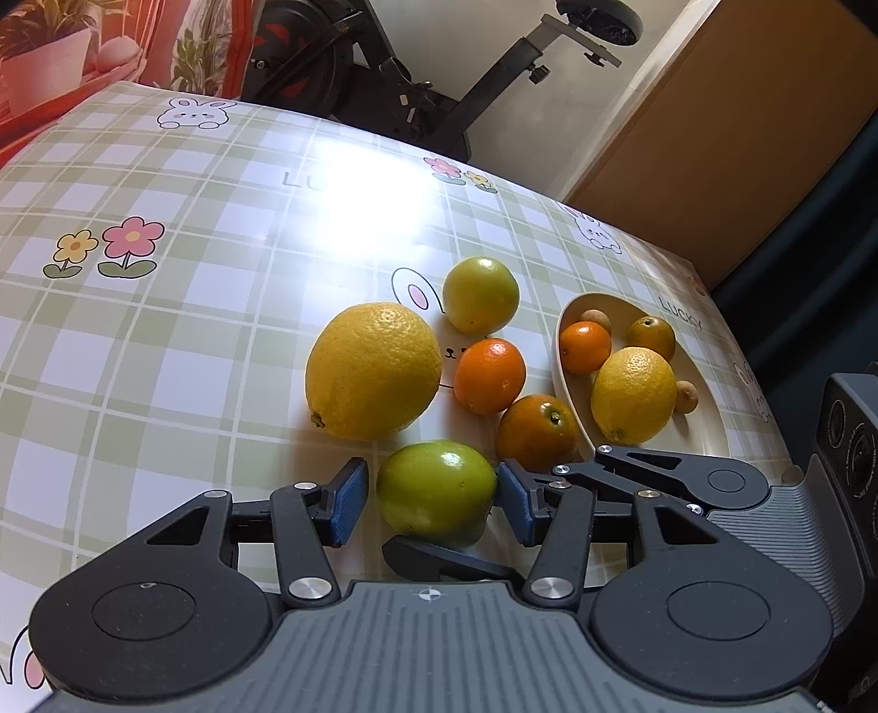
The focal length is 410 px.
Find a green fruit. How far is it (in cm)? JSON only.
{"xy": [437, 491], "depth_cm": 13.3}
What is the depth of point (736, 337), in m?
0.576
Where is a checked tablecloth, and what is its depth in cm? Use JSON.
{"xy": [192, 357], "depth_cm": 17.0}
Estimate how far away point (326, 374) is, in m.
0.150
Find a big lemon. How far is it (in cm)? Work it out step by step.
Location: (373, 371)
Opposite edges: (365, 441), (381, 302)
Size in pixels = √((381 − 365)² + (441 − 302)²) = 140 px
Physical size ≈ 5.6 cm
Depth = focal length × physical size / size in pixels = 410 × 5.6 / 140 = 16.4 cm
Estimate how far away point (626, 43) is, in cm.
59.7
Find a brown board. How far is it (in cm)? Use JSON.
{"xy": [714, 137], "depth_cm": 44.5}
